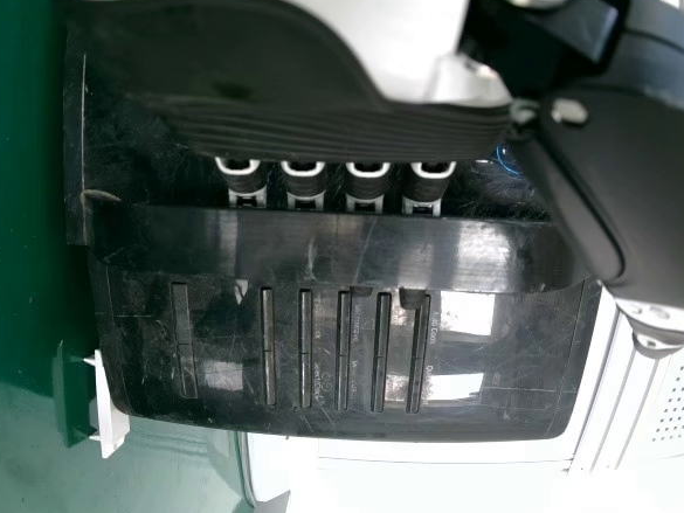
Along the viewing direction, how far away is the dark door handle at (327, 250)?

Roughly 15.6 cm

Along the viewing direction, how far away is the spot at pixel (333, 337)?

Roughly 20.2 cm

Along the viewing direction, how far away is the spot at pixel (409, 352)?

Roughly 20.1 cm

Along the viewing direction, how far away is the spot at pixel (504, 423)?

Roughly 21.0 cm

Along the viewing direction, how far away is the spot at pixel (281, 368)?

Roughly 20.7 cm

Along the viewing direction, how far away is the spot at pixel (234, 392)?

Roughly 21.3 cm

